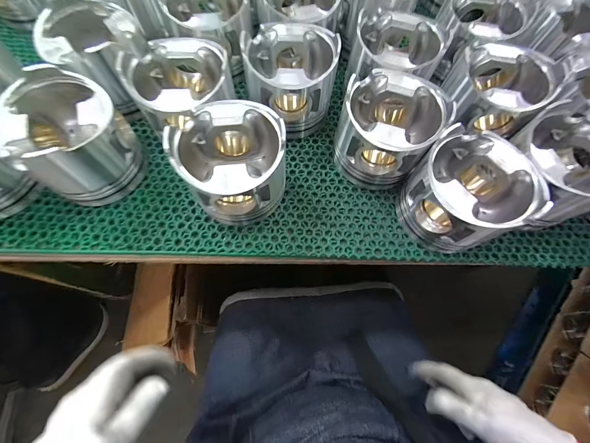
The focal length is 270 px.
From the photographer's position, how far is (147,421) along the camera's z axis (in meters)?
0.24

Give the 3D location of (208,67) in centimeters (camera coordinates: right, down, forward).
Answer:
(-10.5, -18.7, 33.3)

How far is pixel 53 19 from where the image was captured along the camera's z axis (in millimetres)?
317

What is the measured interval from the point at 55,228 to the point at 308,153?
32.2 cm

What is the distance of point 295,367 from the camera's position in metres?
0.43

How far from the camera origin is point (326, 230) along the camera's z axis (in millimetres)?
334

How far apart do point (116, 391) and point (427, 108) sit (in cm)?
42.4

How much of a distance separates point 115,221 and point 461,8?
54.2 centimetres

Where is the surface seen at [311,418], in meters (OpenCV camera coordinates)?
(0.019, 0.225, 0.306)

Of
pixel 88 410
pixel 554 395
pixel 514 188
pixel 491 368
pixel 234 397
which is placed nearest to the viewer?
pixel 88 410

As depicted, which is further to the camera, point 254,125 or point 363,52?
point 363,52

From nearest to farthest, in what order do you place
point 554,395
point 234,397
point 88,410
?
point 88,410 → point 234,397 → point 554,395

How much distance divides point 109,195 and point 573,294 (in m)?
1.21

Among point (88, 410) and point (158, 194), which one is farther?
point (158, 194)

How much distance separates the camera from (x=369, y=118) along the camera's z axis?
1.126ft

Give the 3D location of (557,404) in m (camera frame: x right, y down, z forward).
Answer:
(0.635, 0.442, 0.643)

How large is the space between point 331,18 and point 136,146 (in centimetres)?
30.4

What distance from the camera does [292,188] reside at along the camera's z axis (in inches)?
13.94

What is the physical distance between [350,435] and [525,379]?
83.3 cm

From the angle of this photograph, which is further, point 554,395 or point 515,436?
point 554,395

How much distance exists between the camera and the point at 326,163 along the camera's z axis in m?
0.37

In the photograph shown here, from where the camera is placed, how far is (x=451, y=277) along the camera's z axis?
105.9cm

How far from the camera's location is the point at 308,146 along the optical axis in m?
0.38
